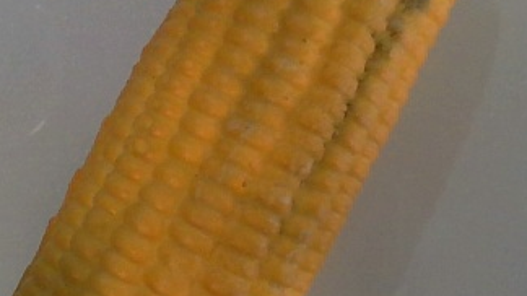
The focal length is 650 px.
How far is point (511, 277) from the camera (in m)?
0.150
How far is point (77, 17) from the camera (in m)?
0.162
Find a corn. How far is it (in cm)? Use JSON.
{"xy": [191, 235], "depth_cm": 9.9}
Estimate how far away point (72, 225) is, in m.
0.107
